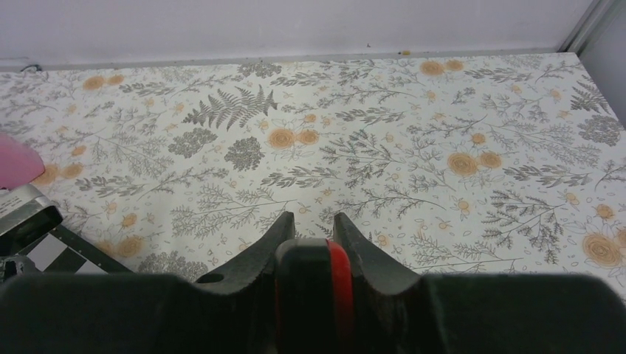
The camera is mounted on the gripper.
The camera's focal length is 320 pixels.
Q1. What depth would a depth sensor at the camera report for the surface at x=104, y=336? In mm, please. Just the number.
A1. 30

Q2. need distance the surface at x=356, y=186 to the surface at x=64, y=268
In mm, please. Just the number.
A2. 369

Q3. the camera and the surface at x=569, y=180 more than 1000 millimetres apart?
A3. no

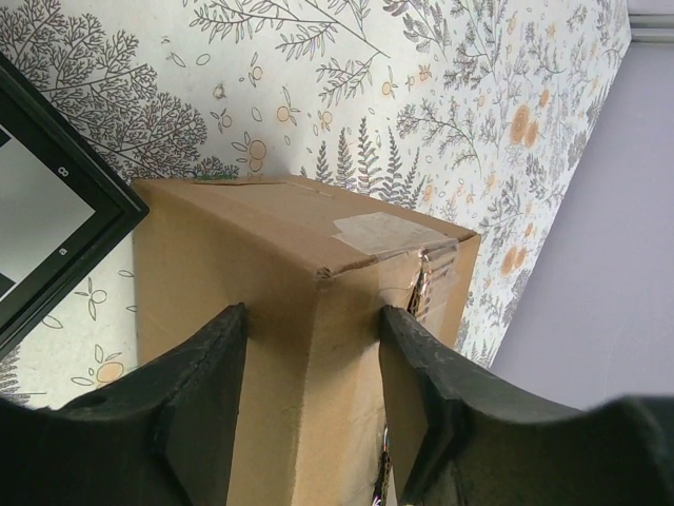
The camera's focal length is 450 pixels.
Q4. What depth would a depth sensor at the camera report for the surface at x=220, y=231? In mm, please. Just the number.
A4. 150

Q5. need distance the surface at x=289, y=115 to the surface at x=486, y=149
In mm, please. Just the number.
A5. 250

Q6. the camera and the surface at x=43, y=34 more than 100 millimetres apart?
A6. yes

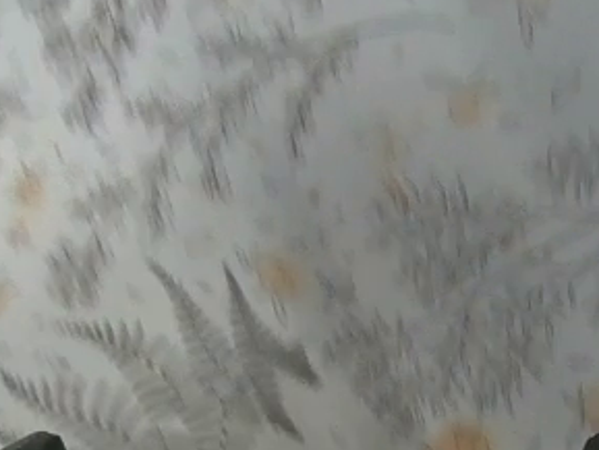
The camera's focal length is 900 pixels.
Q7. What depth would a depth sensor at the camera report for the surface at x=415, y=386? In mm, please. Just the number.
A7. 275

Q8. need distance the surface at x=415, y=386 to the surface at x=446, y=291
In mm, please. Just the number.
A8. 31

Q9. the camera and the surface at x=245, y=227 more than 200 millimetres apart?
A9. yes

